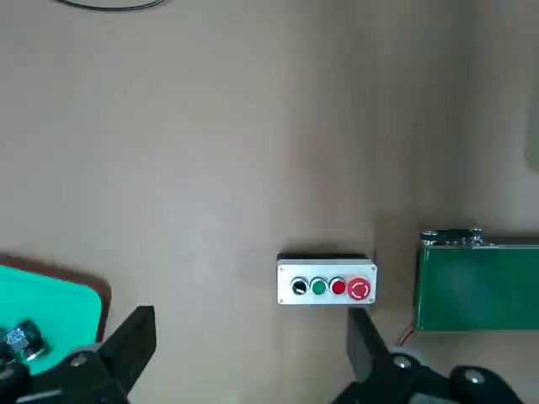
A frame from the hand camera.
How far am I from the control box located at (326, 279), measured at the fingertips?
16.6in
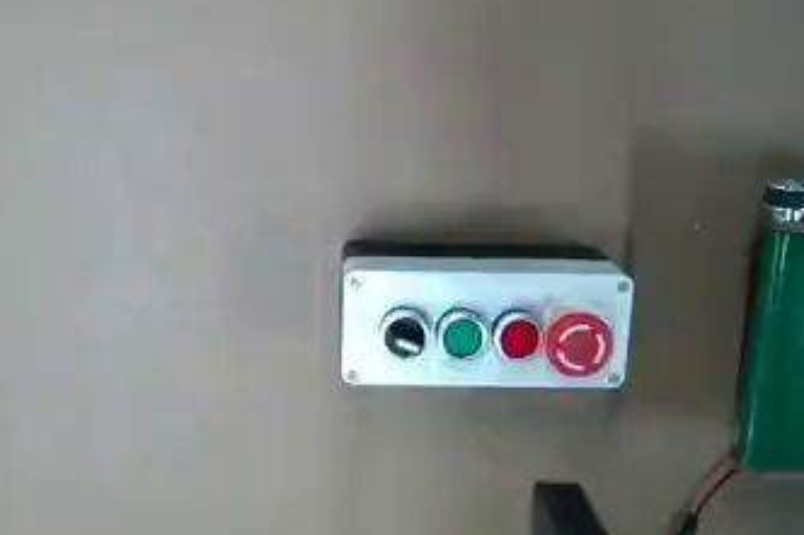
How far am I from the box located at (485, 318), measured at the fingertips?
16.3in
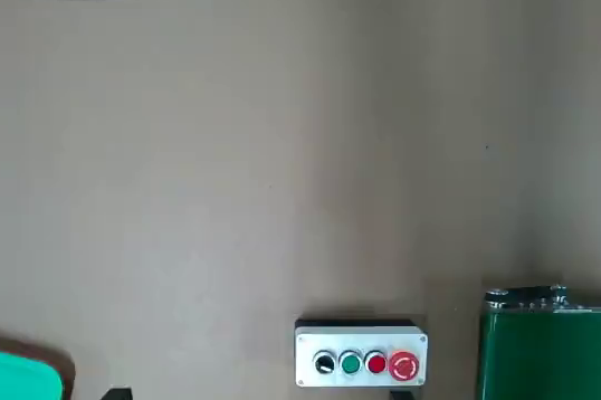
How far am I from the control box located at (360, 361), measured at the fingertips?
16.4in
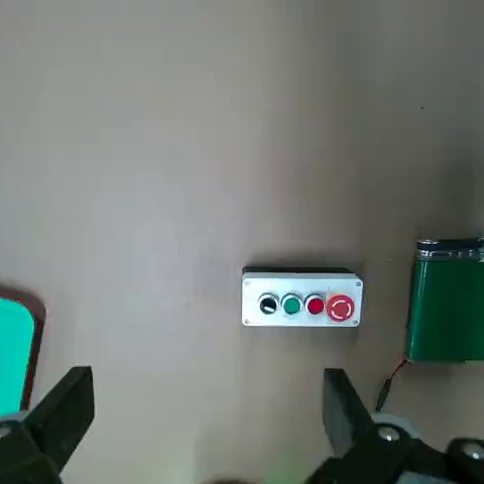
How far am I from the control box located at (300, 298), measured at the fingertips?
16.2in
